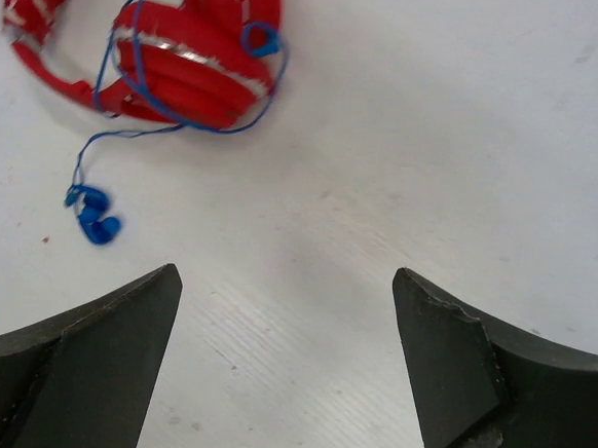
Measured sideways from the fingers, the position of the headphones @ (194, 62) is 52mm left.
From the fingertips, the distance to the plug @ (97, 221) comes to 193mm.
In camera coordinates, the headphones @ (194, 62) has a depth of 213mm.
